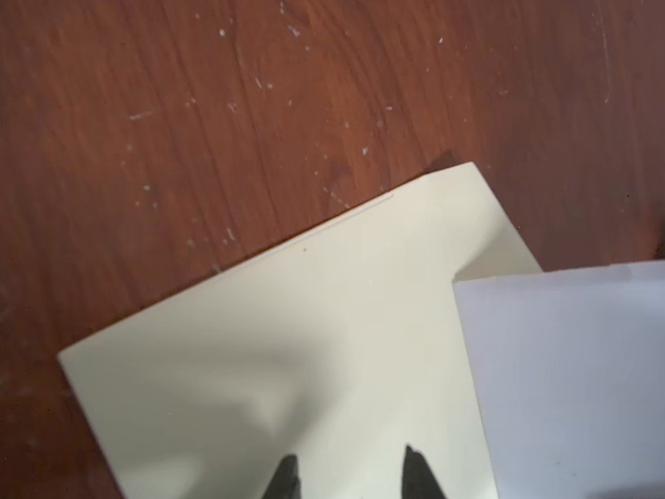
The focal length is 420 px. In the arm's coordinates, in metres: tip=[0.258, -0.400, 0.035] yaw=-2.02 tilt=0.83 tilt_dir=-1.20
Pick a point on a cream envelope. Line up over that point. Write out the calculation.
Cream envelope: at (308, 356)
Going straight down, the gripper lands at: (303, 449)
Gap right in the picture ≈ 0.000 m
Gap up in the picture ≈ 0.022 m
Picture right, in the arm's axes = (cos(yaw), sin(yaw)) = (cos(-2.02), sin(-2.02)) = (-0.434, -0.901)
Picture up, in the arm's axes = (-sin(yaw), cos(yaw)) = (0.901, -0.434)
Move = gap right × picture right + gap up × picture up = 0.000 × (-0.434, -0.901) + 0.022 × (0.901, -0.434) = (0.020, -0.010) m
New position = tip + move = (0.258, -0.400) + (0.020, -0.010) = (0.278, -0.410) m
Distance to move = √(0.020² + (-0.010)²) = 0.022 m
Lined up before moving (within 0.02 m)? 0.022 ≥ 0.02, so no
